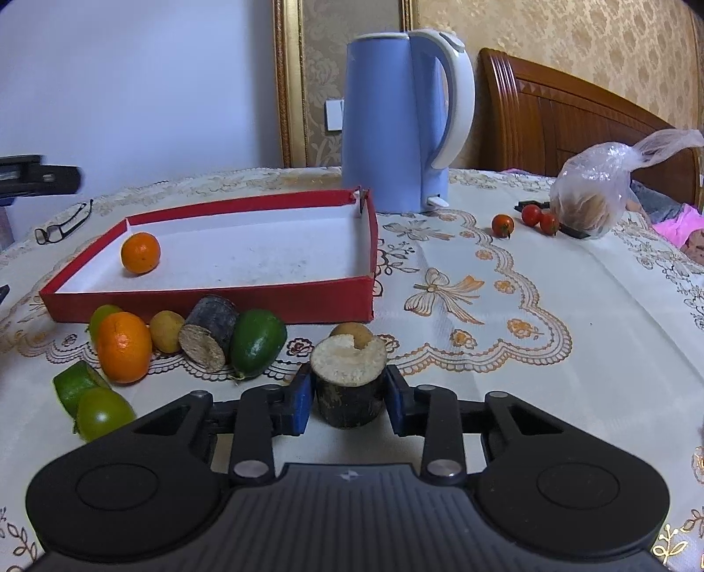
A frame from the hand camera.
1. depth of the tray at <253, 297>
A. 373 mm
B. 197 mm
B
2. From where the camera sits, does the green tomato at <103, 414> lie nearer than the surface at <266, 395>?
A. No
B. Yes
A
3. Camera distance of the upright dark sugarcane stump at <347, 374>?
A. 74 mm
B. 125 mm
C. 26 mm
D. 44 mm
B
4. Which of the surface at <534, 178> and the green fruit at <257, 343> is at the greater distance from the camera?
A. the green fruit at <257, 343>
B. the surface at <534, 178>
B
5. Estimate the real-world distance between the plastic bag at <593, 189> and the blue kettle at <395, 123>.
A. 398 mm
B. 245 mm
B
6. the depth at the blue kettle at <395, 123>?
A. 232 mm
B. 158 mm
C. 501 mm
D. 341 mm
D
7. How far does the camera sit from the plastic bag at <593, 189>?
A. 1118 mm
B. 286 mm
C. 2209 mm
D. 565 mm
B
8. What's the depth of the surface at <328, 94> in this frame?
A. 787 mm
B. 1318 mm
A
